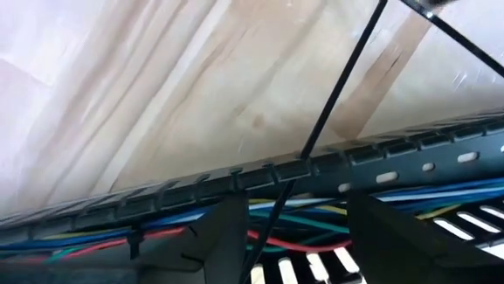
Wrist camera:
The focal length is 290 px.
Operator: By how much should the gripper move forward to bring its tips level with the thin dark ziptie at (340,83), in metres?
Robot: 0.056 metres.
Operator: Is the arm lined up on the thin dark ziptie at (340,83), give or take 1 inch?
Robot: No.
